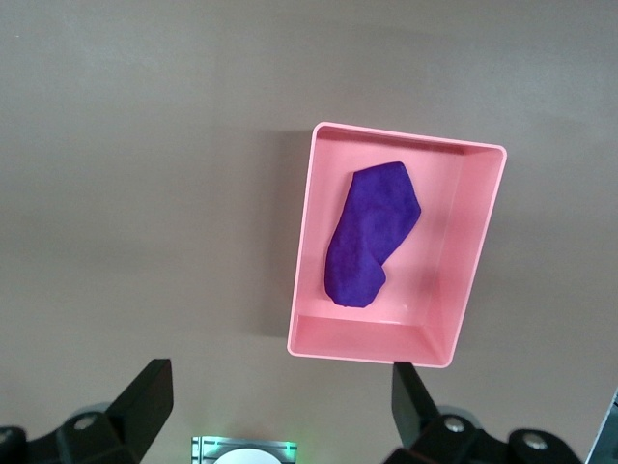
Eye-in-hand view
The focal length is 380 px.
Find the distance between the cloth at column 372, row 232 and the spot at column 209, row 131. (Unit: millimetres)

About 278 millimeters

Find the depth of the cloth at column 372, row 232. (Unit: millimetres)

About 556 millimeters

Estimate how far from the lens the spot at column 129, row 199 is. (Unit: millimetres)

About 557 millimeters

